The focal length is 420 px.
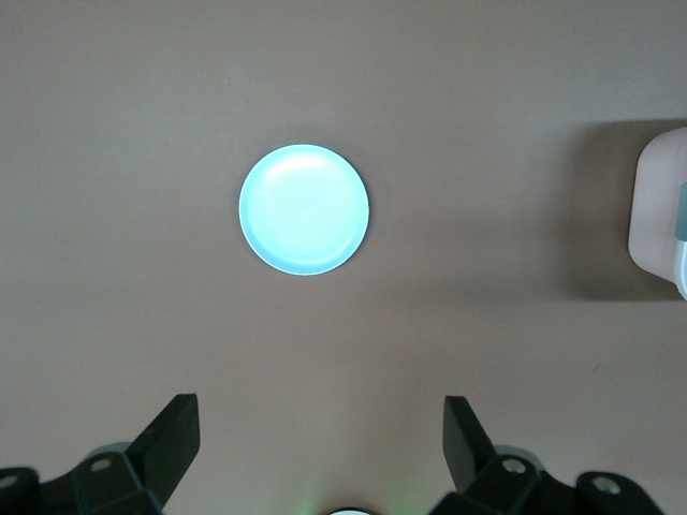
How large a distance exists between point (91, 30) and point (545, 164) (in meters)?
0.658

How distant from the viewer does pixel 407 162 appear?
588 mm

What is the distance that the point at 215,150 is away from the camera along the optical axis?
597mm

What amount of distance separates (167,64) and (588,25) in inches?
22.40

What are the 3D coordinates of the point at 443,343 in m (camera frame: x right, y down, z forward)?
(0.150, 0.126, 0.642)

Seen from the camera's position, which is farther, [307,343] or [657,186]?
[307,343]

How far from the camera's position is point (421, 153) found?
585mm

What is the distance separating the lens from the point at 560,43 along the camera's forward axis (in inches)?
21.53

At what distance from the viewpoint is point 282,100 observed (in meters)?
0.578

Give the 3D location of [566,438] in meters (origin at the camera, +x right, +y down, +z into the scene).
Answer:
(0.355, 0.285, 0.667)

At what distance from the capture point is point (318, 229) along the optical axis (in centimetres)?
60.7

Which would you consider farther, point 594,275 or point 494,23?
point 594,275

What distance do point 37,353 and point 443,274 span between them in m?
0.669

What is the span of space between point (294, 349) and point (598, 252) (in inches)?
18.77

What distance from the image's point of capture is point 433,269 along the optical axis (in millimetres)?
619

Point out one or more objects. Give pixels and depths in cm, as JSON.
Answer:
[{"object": "box", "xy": [657, 215], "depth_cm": 51.3}, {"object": "light blue plate", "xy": [304, 209], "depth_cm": 60.2}]

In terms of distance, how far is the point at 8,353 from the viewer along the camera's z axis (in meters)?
0.679

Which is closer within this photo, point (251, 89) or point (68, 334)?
point (251, 89)
